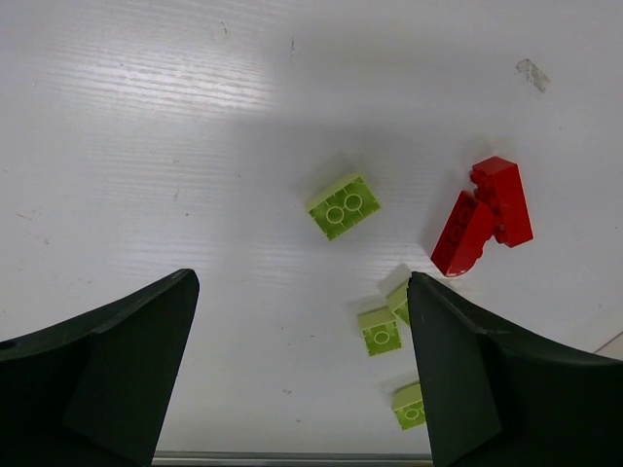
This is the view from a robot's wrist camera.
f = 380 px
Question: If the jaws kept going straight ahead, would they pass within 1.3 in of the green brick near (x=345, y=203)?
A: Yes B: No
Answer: B: No

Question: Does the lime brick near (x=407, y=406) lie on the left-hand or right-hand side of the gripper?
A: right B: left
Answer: A: right

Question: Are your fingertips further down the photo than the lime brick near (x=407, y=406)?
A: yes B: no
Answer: B: no

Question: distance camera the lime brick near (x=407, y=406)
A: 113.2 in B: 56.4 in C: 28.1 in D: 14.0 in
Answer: D: 14.0 in

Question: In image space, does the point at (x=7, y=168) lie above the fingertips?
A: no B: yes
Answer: B: yes

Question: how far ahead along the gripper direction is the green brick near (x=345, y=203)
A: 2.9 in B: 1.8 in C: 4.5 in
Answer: C: 4.5 in

